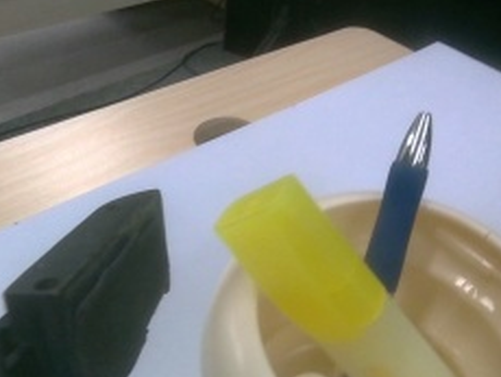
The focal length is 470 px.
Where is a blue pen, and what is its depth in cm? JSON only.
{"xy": [397, 219], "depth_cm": 13.9}
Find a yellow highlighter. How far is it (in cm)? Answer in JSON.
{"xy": [306, 269], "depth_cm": 10.8}
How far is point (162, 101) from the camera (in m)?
0.380
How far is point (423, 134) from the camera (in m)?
0.141
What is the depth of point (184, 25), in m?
1.896
